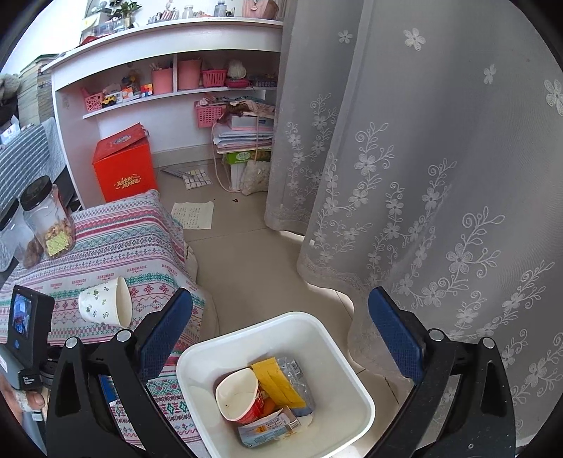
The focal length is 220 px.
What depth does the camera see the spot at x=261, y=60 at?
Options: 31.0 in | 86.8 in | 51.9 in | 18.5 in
31.0 in

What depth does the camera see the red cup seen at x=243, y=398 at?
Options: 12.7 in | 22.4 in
12.7 in

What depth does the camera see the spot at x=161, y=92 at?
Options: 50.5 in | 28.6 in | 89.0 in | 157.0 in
28.6 in

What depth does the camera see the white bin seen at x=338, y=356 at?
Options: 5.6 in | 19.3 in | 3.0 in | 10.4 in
10.4 in

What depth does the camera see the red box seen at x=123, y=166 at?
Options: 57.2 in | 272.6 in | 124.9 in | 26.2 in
26.2 in

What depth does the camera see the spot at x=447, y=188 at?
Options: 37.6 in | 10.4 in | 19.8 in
10.4 in

